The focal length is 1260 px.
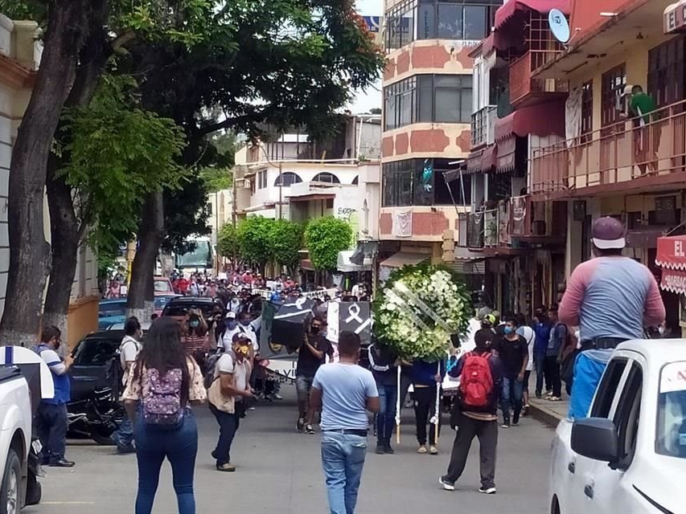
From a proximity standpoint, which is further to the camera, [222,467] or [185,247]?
[185,247]

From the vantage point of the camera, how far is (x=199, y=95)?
30730 mm

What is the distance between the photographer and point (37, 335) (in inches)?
707

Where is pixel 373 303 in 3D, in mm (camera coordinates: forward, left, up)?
(18044, -440, -665)

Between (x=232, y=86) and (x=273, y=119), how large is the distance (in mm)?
1611

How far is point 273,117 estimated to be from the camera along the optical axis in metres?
31.4

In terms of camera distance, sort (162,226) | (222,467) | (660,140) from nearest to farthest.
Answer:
(222,467) < (660,140) < (162,226)

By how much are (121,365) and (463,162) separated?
1047 inches

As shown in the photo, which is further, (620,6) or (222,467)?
(620,6)

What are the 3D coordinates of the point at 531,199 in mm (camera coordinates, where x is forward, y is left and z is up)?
(31575, -4760, 1448)

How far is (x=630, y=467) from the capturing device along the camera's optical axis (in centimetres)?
562

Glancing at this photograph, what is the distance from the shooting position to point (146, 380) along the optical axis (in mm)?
9089

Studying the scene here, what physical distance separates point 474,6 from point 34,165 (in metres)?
30.8

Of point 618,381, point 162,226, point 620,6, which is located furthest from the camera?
point 162,226

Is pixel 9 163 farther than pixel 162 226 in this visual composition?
No

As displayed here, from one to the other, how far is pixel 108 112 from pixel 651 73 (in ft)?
34.4

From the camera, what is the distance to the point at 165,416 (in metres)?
8.98

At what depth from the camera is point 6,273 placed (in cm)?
2347

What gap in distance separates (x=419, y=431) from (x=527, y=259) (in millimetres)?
20344

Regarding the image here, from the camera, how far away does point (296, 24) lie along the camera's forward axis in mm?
27727

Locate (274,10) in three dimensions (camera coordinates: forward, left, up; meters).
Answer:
(26.90, 1.46, 5.30)

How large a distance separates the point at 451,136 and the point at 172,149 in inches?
1029

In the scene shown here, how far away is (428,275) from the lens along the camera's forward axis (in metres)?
17.7
